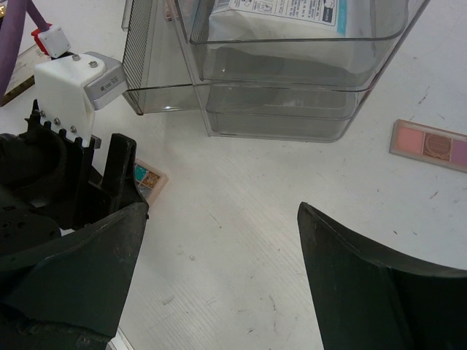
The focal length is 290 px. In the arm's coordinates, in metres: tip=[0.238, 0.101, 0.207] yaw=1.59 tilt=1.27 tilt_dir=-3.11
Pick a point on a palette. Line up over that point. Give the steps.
Palette: pixel (417, 141)
Where the gripper would land: (235, 256)
Gap right in the image ≈ 0.230 m
Gap up in the image ≈ 0.138 m
Image right, in the arm's axes = (cos(yaw), sin(yaw)) = (cos(1.59), sin(1.59)) = (-0.019, 1.000)
Image up, in the arm's axes = (-sin(yaw), cos(yaw)) = (-1.000, -0.019)
Move = gap right × image right + gap up × image up = 0.230 × (-0.019, 1.000) + 0.138 × (-1.000, -0.019) = (-0.142, 0.227) m
Target = tip + move = (0.238, 0.101) + (-0.142, 0.227) = (0.096, 0.328) m
Distance to move = √((-0.142)² + 0.227²) = 0.268 m
Lined up before moving (within 0.02 m)? 0.268 ≥ 0.02, so no
